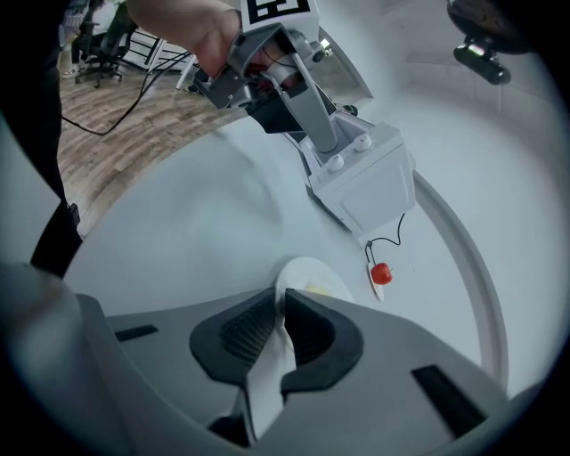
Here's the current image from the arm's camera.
sensor-to-point at (x=295, y=164) distance: 0.417 m
estimated 3D distance, the point at (x=237, y=263) to the point at (x=397, y=213): 0.501 m
the point at (x=346, y=211) depth from viewpoint: 0.358 m
true distance the point at (x=165, y=293) to the point at (x=346, y=211): 0.396 m
